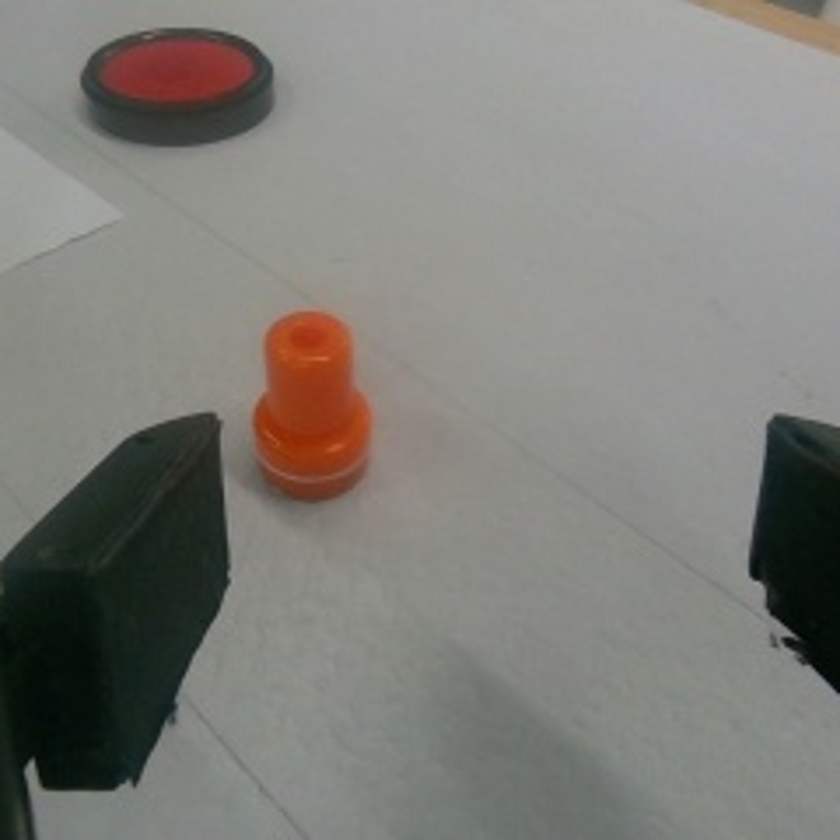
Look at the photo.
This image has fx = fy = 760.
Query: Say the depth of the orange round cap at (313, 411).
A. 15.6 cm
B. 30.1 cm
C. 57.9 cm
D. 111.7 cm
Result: A.
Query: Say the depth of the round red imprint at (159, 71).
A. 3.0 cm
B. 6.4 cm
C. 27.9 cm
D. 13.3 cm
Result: C.
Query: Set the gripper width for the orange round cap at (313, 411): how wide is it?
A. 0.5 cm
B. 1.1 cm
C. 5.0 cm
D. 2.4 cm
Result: D.
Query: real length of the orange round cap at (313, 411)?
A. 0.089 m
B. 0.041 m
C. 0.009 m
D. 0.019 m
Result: B.
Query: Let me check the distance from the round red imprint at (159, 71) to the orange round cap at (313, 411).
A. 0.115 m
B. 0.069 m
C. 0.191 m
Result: C.
